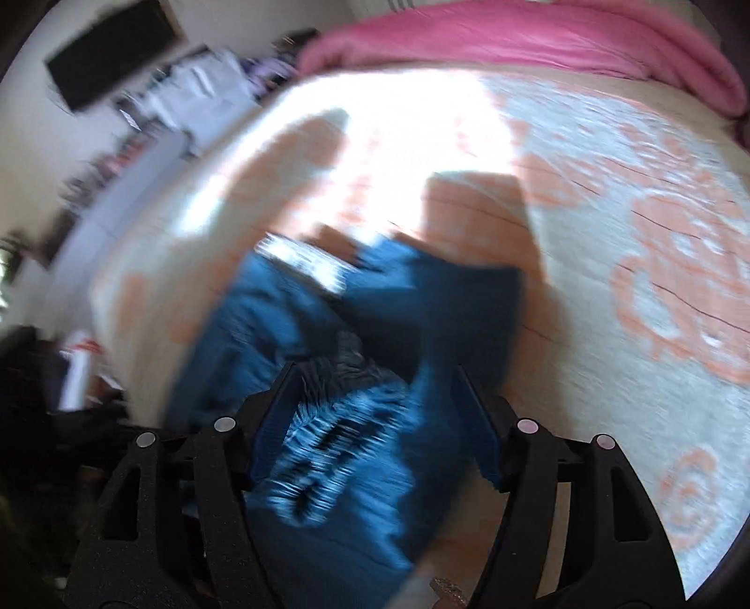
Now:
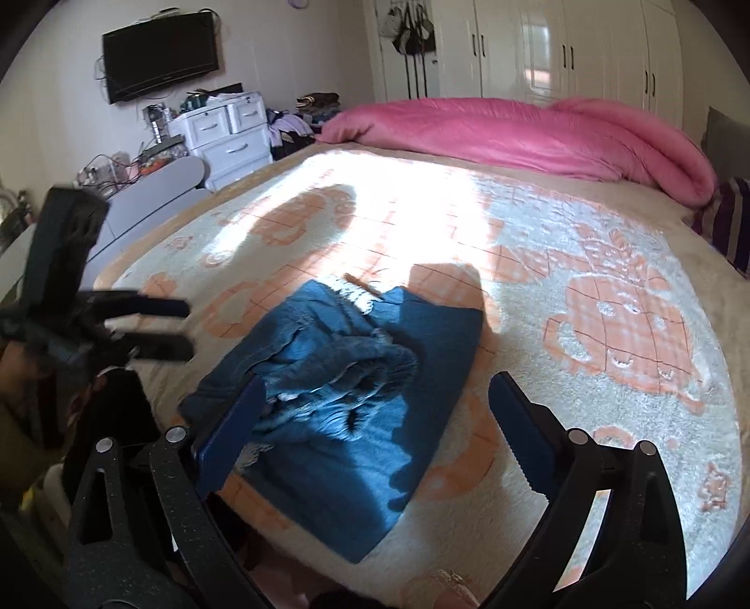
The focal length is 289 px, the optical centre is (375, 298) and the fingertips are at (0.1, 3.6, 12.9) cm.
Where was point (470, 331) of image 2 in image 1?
[501, 304]
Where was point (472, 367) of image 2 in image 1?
[511, 367]
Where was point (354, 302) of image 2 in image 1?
[321, 281]
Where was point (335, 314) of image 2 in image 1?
[279, 315]
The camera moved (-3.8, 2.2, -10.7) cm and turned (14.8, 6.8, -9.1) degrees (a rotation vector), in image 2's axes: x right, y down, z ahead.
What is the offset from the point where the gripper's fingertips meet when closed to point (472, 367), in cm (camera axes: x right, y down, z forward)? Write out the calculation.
Match in image 1: (511, 367)
Lens distortion: large, but it has little effect on this depth
Without the rotation = (511, 367) rotated by (-14.8, -6.8, 9.1) degrees = (464, 468)
Disparity in y = 468 − 367 = 101 px
Pixels from centre = 468 − 298 = 170 px
Depth = (focal length × move down − pixels from centre × move ahead) ÷ disparity = (289 × 2.2 − 170 × (-10.7)) ÷ 101 = (635.8 − (-1819)) ÷ 101 = 2454.8 ÷ 101 = 24.3 cm
Right of the camera ≈ 8.8 cm
Down from the camera ≈ 6.3 cm
From the fingertips = (right, down, depth) − fingertips = (8.8, 6.3, 24.3) − (0.1, 3.6, 12.9) = (8.7, 2.7, 11.4) cm
Would closing now pinch that exact spot? no
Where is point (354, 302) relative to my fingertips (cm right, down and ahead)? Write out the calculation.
Match in image 1: (321, 281)
Lens distortion: small
Without the rotation = (321, 281) rotated by (-14.8, -6.8, 9.1) degrees = (281, 345)
Disparity in x = 281 − 354 = -73 px
Pixels from centre = 281 − 375 = -94 px
Depth = (focal length × move right − pixels from centre × move ahead) ÷ disparity = (289 × (-3.8) − (-94) × (-10.7)) ÷ (-73) = (-1098.2 − 1005.8) ÷ (-73) = -2104 ÷ (-73) = 28.8 cm
Right of the camera = (x − centre x) × depth ÷ focal length = (354 − 375) × 28.8 ÷ 289 = -2.1 cm
Down from the camera = (y − centre y) × depth ÷ focal length = (302 − 298) × 28.8 ÷ 289 = 0.4 cm
From the fingertips = (right, down, depth) − fingertips = (-2.1, 0.4, 28.8) − (0.1, 3.6, 12.9) = (-2.2, -3.2, 15.9) cm
Would closing now pinch that exact spot? no
